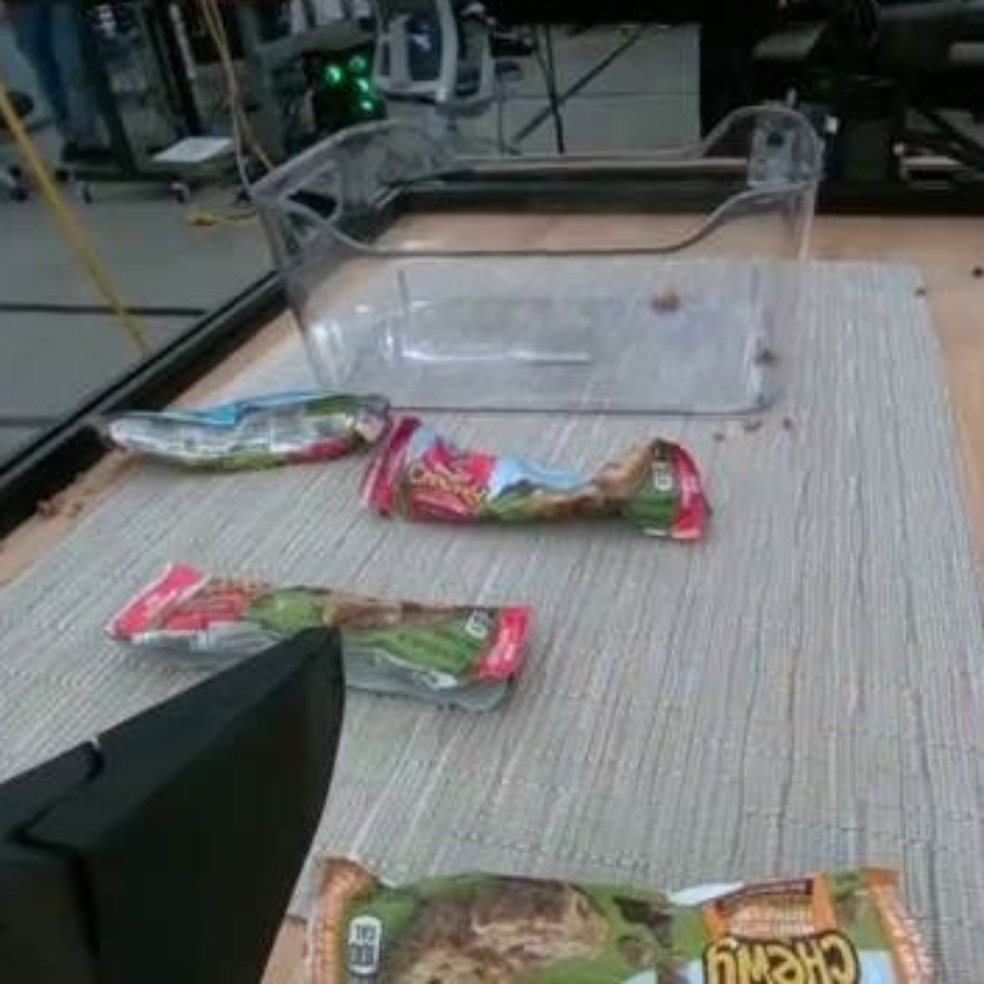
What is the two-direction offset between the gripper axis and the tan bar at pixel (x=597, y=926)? It's 0.2 in to the left and 4.0 in down.
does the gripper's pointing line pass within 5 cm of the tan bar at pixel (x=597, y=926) no
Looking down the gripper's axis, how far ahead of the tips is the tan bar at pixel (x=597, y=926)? I'd say 2.3 in.
